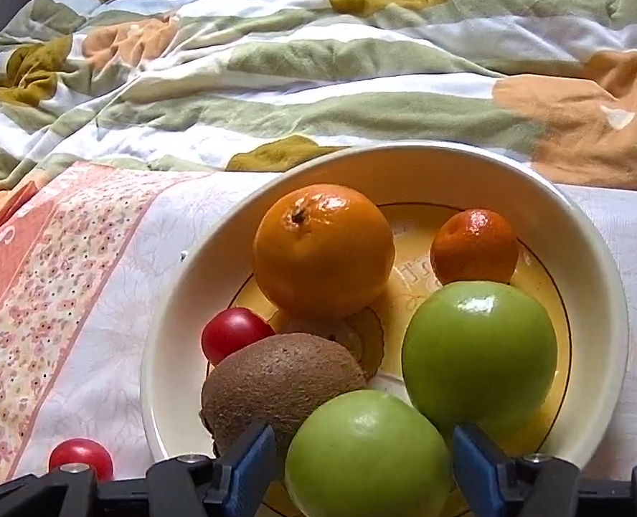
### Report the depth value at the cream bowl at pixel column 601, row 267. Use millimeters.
About 185 mm.

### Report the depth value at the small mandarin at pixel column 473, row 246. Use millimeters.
About 210 mm.

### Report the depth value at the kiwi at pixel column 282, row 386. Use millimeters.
About 186 mm.

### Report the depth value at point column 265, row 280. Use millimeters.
About 230 mm.

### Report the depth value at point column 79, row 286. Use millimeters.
About 340 mm.

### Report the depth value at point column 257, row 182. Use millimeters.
About 363 mm.

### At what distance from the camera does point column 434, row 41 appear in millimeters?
It's about 708 mm away.

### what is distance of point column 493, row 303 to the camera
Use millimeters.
Estimated at 166 mm.

